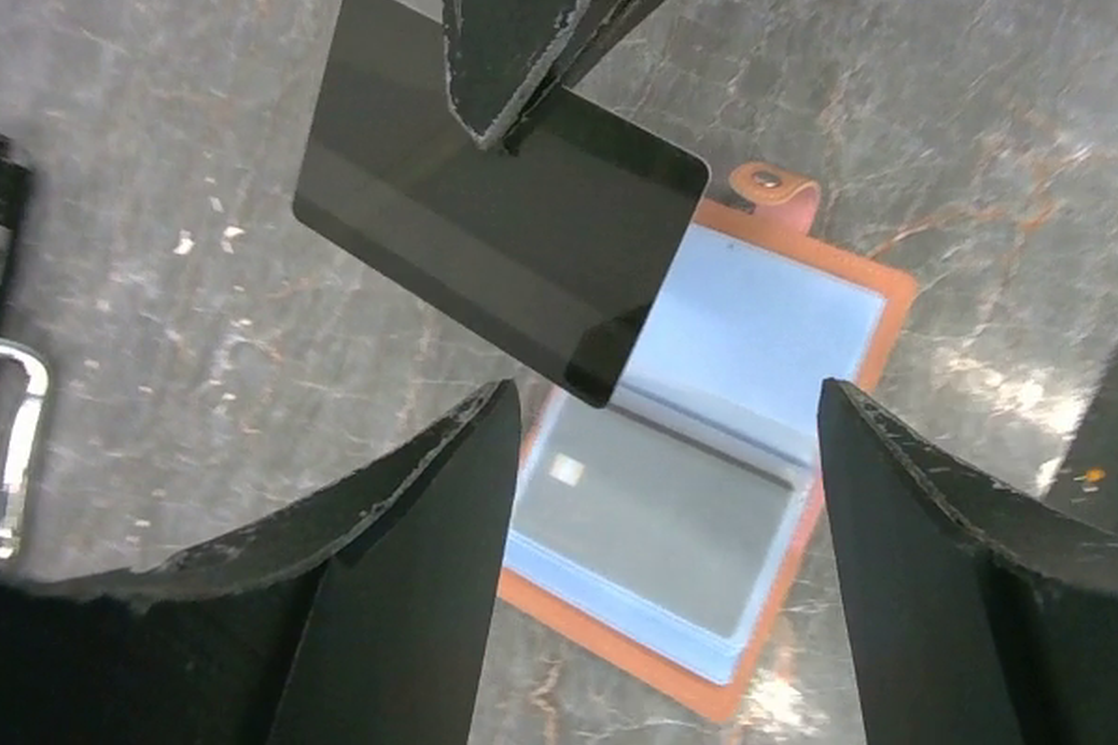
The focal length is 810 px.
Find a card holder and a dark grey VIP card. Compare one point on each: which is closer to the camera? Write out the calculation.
Card holder: at (669, 480), depth ~ 27.2 cm
Dark grey VIP card: at (525, 238), depth ~ 15.3 cm
Depths: 15.3 < 27.2
Closer to the camera: dark grey VIP card
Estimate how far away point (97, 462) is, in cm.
33.6
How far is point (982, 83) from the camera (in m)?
0.290
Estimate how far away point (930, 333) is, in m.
0.273
